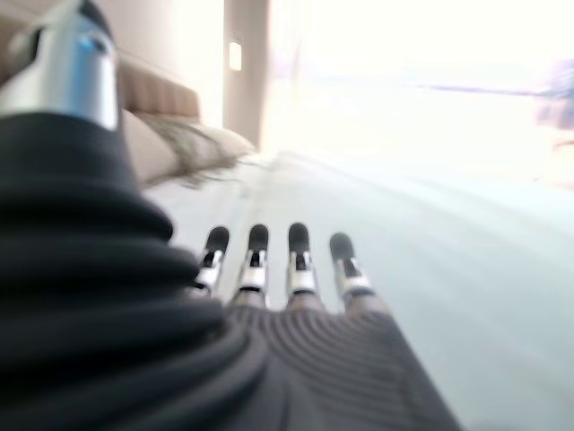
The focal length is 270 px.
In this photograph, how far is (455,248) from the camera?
31.1cm

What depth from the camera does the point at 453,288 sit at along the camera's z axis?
0.857 ft

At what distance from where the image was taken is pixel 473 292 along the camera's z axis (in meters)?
0.256

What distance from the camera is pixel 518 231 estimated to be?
328 mm

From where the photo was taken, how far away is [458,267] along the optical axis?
11.23 inches

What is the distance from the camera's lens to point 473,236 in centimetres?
32.7

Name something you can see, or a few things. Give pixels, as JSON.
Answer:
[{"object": "pillow", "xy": [175, 148]}]
